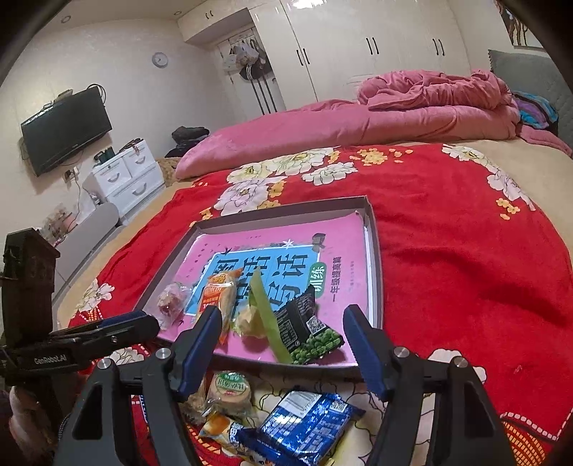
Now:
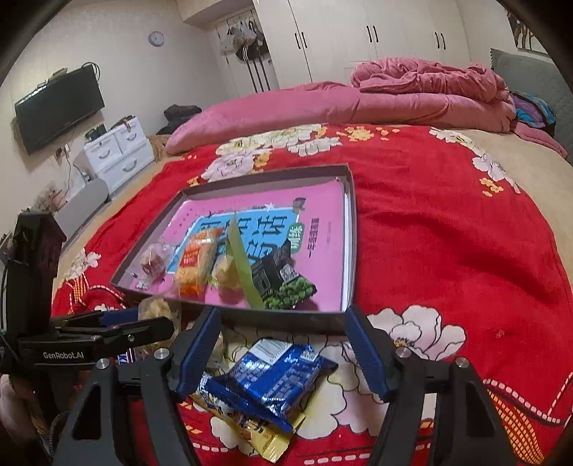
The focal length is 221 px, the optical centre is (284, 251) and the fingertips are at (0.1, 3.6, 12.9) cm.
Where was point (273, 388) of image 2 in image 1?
[305, 441]
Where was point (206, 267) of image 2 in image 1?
[227, 312]
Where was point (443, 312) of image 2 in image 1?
[466, 353]
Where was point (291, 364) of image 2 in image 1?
[321, 416]
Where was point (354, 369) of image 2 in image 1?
[381, 414]
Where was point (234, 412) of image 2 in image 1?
[266, 460]
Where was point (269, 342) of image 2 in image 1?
[298, 394]
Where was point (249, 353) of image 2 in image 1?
[279, 407]
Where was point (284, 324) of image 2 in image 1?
[310, 371]
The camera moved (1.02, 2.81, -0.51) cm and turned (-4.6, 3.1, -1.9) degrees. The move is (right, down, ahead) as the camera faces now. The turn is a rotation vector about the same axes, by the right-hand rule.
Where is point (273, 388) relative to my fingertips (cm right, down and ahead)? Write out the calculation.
Match in image 1: (305, 441)
Lens distortion: too large to triangulate
Depth by eye ≈ 11.2 cm
Right of the camera ≈ -0.6 cm
Down from the camera ≈ 8.1 cm
Offset = (right, down, depth) − fingertips = (-0.6, 8.1, 11.2) − (0.1, 3.6, 12.9) = (-0.7, 4.5, -1.7) cm
If I closed now, would that point be between the fingertips? no
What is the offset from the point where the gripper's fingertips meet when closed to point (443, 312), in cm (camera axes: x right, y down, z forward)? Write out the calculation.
Match in image 1: (466, 353)
Lens distortion: too large to triangulate
Depth by eye ≈ 13.4 cm
Right of the camera ≈ 12.5 cm
Down from the camera ≈ 4.7 cm
Offset = (right, down, depth) − fingertips = (12.5, 4.7, 13.4) − (0.1, 3.6, 12.9) = (12.4, 1.1, 0.5) cm
If I closed now, would that point be between the fingertips? no
